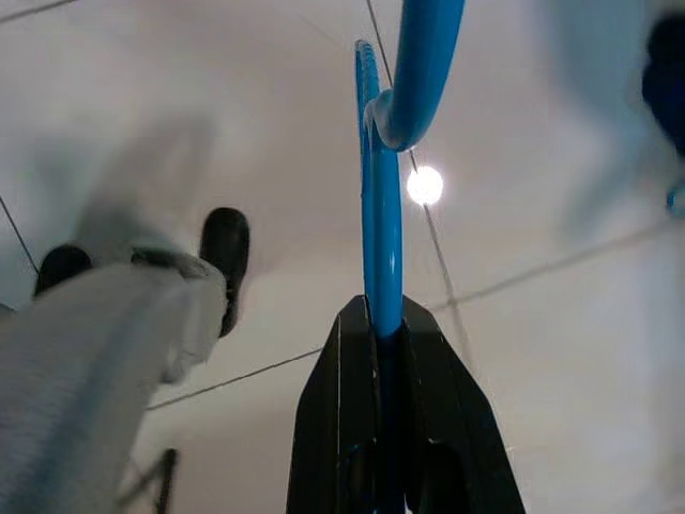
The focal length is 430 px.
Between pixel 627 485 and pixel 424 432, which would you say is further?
pixel 627 485

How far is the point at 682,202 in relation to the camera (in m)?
0.785

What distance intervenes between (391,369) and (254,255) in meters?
0.582

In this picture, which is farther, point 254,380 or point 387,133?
point 254,380

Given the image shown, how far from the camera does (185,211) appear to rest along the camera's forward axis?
62.8 centimetres

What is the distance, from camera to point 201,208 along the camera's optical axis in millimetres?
628

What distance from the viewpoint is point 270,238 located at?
0.644 meters

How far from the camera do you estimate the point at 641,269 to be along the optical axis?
2.607ft

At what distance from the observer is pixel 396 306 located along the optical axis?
0.274ft

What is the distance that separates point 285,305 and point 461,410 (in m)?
0.610

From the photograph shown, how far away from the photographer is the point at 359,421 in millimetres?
66

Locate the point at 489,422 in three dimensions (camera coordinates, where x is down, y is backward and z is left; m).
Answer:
(0.027, -0.068, -0.023)

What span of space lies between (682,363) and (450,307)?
1.735 ft

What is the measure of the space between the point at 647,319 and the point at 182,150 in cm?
87.3

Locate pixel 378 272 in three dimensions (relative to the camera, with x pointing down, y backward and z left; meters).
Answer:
(0.004, -0.082, -0.007)

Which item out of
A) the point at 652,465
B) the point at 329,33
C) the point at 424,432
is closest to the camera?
the point at 424,432

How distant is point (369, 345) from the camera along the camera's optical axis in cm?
8.0

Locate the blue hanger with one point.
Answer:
(377, 214)
